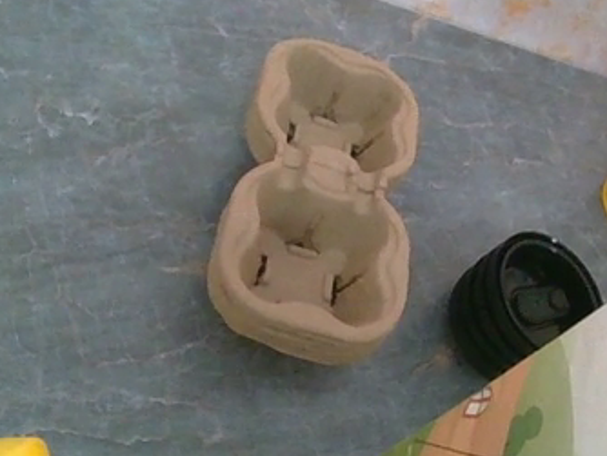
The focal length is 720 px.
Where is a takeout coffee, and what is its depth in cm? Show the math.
Location: (524, 300)
Opposite edges: (455, 341), (577, 256)
Size in pixels = sqrt((577 - 455)^2 + (341 - 256)^2) = 149 px
True size ≈ 9.9 cm
Depth = focal length * true size / size in pixels = 720 * 9.9 / 149 = 47.8 cm
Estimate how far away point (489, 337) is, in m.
0.433
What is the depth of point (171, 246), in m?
0.431
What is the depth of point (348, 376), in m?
0.431
